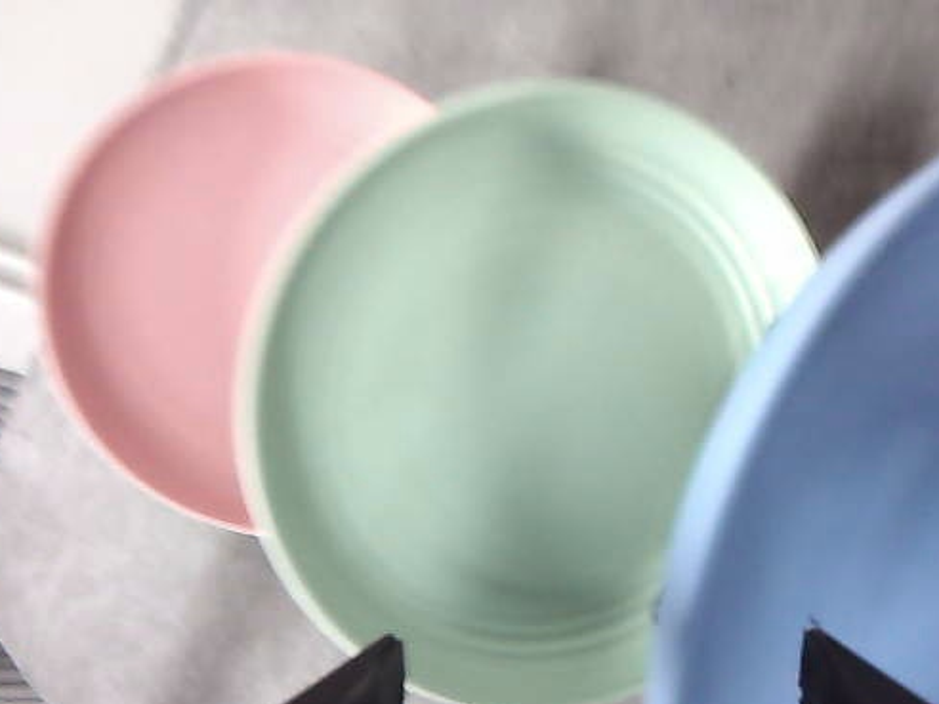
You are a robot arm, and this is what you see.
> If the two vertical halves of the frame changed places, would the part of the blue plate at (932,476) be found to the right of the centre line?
no
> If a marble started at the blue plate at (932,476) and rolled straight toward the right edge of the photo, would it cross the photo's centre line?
no
